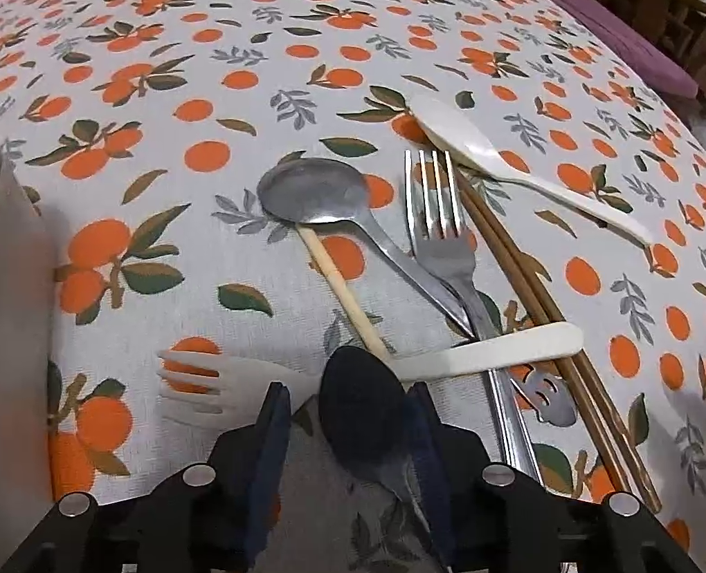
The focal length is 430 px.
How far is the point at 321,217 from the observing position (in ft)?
0.564

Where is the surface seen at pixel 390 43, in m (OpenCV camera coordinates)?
(0.028, -0.178, 0.273)

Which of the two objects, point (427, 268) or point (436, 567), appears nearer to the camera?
point (436, 567)

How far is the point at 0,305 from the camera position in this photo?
3.69 inches

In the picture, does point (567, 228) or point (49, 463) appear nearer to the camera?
point (49, 463)

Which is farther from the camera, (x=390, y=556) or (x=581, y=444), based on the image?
(x=581, y=444)

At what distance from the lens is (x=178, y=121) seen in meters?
0.197

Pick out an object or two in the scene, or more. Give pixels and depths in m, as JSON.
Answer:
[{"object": "tray", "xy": [10, 261], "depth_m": 0.102}]

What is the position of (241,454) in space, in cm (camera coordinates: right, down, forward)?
(-2.4, 3.6, 8.5)

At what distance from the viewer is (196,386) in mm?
131

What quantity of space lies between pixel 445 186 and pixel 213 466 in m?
0.163

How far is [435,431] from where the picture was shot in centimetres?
9.2

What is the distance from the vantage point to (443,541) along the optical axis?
0.223 feet

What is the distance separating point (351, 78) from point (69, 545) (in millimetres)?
258

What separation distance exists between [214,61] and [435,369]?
22.5cm

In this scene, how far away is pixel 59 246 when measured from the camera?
14.8 centimetres

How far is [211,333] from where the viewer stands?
0.464 feet

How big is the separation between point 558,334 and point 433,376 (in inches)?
1.96
